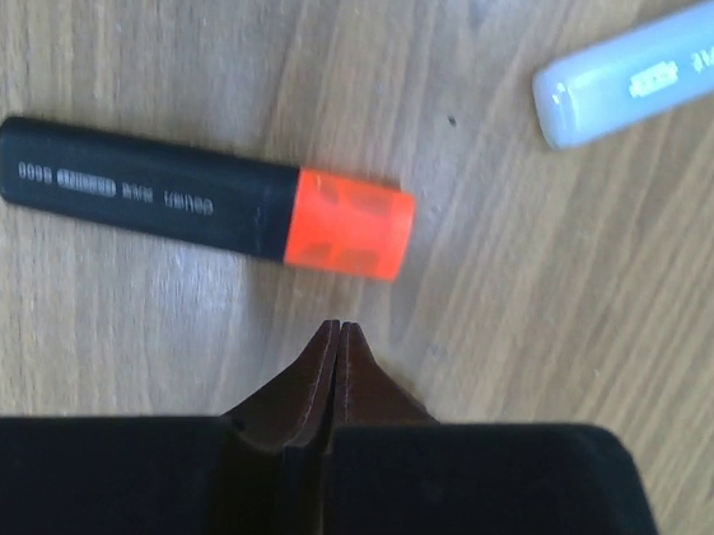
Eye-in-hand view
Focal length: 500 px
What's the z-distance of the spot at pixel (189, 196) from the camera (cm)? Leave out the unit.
12.7
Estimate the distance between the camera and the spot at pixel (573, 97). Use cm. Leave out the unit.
13.1
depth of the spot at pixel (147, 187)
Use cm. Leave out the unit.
12.6
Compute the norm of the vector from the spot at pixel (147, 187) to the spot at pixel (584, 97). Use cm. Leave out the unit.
11.6
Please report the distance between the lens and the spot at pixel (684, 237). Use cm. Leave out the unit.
16.5
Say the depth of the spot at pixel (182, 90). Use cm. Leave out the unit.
13.1
